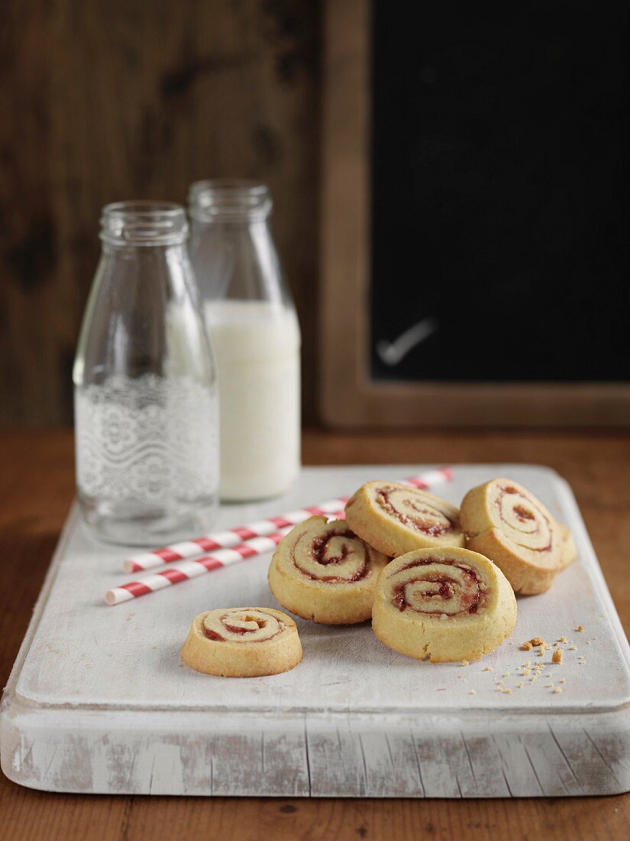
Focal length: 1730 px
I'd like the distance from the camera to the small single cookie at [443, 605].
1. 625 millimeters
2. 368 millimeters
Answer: 1.
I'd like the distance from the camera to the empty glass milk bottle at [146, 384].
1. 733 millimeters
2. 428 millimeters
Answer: 1.
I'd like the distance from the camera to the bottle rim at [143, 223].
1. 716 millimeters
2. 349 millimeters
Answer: 1.
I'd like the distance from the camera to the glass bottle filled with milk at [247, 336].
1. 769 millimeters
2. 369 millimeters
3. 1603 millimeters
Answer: 1.
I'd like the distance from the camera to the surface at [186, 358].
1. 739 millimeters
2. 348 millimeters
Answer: 1.
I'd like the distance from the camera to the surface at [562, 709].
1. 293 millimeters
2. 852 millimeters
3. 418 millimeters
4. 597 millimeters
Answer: 4.
